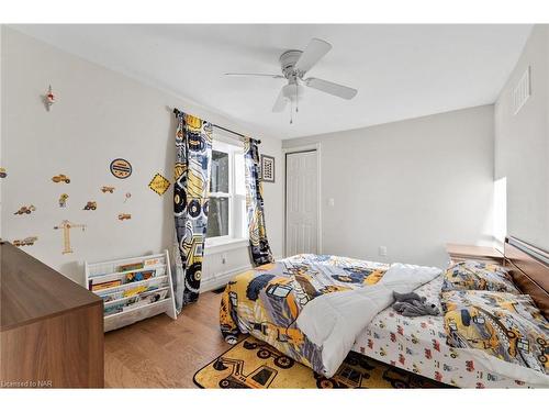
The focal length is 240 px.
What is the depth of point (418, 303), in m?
1.555
